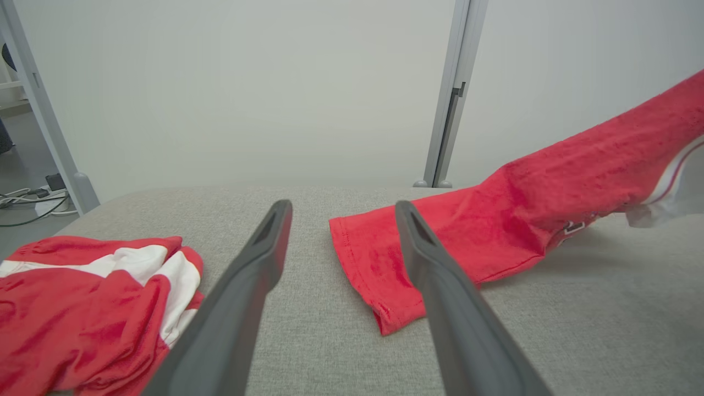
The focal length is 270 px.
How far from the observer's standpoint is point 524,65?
2.010ft

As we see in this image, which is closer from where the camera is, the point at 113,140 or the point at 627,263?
the point at 627,263

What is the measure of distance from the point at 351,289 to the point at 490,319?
194mm

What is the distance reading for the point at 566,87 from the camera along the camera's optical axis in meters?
0.638

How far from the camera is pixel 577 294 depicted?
0.803 ft

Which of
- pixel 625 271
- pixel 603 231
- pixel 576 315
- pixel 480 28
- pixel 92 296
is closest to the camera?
pixel 92 296

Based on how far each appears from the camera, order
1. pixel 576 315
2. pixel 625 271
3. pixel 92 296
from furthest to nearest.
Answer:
pixel 625 271, pixel 576 315, pixel 92 296

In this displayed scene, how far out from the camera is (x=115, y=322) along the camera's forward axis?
18.3 cm

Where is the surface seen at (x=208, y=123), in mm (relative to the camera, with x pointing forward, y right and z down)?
(664, -353, -167)

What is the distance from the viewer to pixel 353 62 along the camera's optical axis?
0.607 m

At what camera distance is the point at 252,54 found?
59.4 centimetres

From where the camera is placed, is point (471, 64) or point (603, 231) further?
point (471, 64)

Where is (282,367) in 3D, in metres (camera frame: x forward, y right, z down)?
(0.185, -0.047, 0.124)

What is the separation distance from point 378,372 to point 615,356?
18.5cm

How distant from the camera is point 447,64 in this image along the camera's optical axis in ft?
2.008

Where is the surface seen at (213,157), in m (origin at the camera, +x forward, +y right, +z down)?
(0.707, -0.362, -0.089)

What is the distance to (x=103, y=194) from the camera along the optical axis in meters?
0.755

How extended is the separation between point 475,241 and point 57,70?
939 mm

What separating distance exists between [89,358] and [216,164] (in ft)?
2.024

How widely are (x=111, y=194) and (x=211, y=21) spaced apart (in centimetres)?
57.5

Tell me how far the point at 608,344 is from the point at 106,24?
0.947 meters

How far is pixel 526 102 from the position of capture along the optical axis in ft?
2.146
